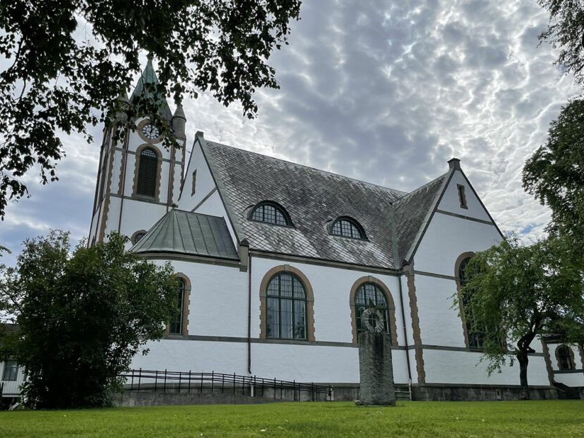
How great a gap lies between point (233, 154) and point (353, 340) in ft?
43.8

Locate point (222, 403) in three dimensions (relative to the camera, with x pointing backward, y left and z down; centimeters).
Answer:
(-1757, 252, 666)

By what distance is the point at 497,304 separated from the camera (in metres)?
22.9

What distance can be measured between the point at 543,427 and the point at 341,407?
643 cm

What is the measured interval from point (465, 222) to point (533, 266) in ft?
24.4

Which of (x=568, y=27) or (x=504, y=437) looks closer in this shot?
(x=504, y=437)

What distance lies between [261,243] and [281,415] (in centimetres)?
1376

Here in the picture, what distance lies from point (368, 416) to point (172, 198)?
2811cm

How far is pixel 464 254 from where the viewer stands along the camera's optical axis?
2880cm

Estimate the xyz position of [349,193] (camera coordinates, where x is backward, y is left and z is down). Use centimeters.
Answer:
(-3261, -387, -168)

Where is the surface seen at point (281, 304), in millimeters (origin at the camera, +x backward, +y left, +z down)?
(-23017, 486, 4039)

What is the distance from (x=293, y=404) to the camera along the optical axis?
16.3 metres

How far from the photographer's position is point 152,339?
1551 cm

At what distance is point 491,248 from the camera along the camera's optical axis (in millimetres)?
24362

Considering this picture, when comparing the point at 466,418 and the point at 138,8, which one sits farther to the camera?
the point at 466,418

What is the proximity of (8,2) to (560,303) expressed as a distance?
23495mm

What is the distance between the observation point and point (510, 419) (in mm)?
9768

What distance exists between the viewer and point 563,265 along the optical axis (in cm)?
2228

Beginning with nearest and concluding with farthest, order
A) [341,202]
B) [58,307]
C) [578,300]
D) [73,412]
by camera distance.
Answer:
1. [73,412]
2. [58,307]
3. [578,300]
4. [341,202]

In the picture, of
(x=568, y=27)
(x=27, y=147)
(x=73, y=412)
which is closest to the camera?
(x=27, y=147)

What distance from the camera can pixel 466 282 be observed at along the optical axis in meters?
28.0

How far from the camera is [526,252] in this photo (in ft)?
74.8

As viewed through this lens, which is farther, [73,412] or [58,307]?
[58,307]
